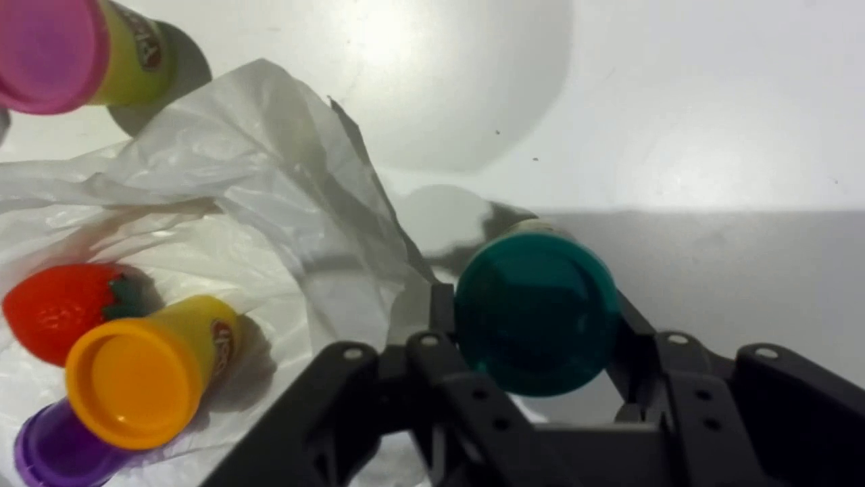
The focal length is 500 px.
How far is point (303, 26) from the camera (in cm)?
20.8
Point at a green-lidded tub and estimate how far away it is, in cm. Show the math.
Position in the image: (536, 314)
Endpoints: (469, 261), (607, 366)
Apparent size = √((607 - 469)² + (366 - 261)²) = 173 px
Real size ≈ 5.2 cm
Depth = focal length × real size / apparent size = 500 × 5.2 / 173 = 15.0 cm
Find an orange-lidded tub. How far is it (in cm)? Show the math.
Position in the image: (134, 379)
Endpoints: (97, 326), (201, 397)
Apparent size = √((201 - 97)² + (397 - 326)²) = 126 px
Real size ≈ 4.6 cm
Depth = focal length × real size / apparent size = 500 × 4.6 / 126 = 18.3 cm
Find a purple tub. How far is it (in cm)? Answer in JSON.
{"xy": [78, 442], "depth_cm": 21.9}
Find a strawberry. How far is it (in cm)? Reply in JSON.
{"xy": [61, 308], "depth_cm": 20.6}
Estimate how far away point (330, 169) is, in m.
0.187
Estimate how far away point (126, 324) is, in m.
0.184
